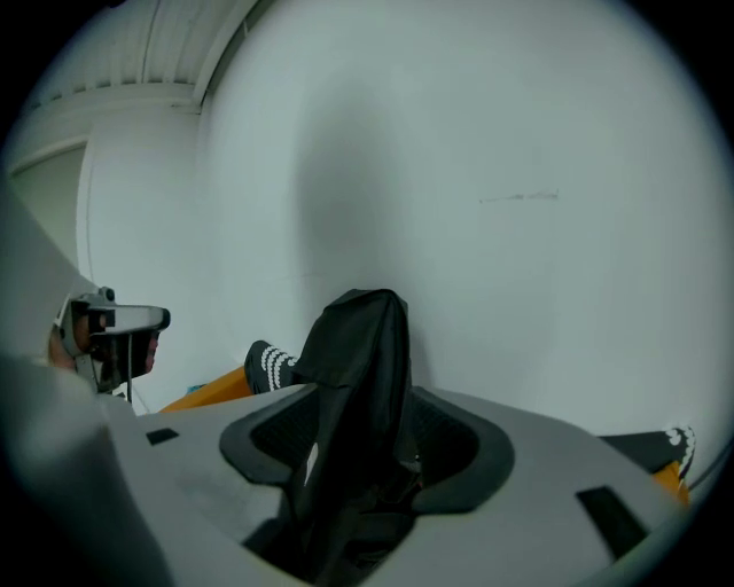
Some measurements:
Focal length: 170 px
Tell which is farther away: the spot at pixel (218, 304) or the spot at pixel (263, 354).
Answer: spot at pixel (218, 304)
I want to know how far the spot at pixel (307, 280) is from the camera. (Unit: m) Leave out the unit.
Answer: 0.416
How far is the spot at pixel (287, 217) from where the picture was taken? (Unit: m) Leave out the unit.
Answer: 0.403
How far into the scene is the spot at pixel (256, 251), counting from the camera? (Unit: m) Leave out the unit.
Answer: 0.551
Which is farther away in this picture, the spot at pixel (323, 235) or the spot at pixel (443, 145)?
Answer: spot at pixel (323, 235)
